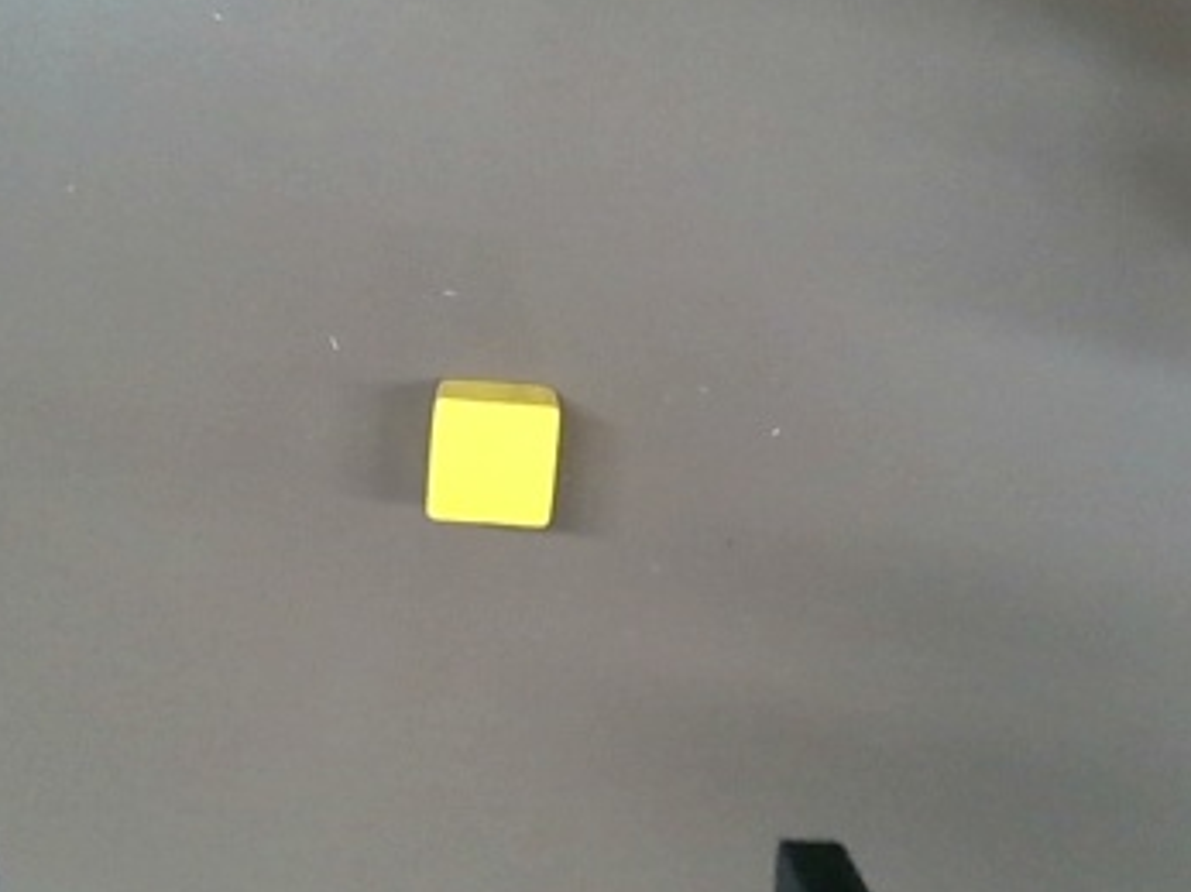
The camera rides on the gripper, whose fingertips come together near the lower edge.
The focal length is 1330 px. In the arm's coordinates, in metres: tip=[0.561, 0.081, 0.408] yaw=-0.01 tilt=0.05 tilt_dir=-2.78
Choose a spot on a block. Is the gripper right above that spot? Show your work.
Block: pixel (495, 433)
Spot straight below the gripper: (494, 417)
Gap right in the image ≈ 0.000 m
Gap up in the image ≈ -0.007 m
Image right, in the arm's axes = (cos(yaw), sin(yaw)) = (cos(-0.01), sin(-0.01)) = (1.000, -0.010)
Image up, in the arm's axes = (-sin(yaw), cos(yaw)) = (0.010, 1.000)
Move = gap right × image right + gap up × image up = 0.000 × (1.000, -0.010) + (-0.007) × (0.010, 1.000) = (0.000, -0.007) m
Goal = tip + move = (0.561, 0.081) + (0.000, -0.007) = (0.561, 0.074) m
Length of the move = √(0.000² + (-0.007)²) = 0.007 m
Lined up (within 0.02 m)? 0.007 < 0.02, so yes
